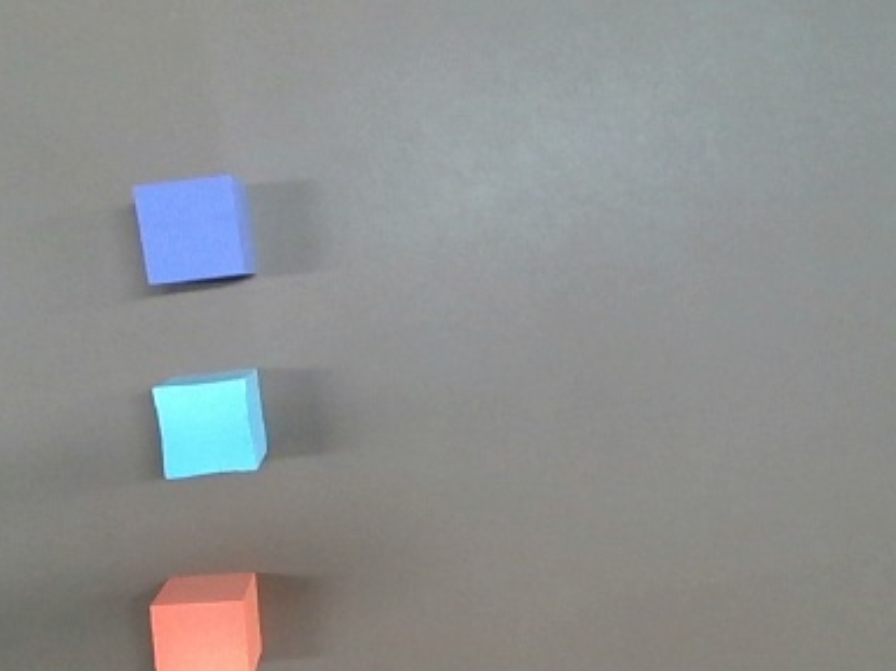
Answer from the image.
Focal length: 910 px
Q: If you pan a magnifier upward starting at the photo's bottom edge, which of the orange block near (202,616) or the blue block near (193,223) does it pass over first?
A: the orange block
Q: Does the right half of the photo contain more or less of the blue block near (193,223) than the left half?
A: less
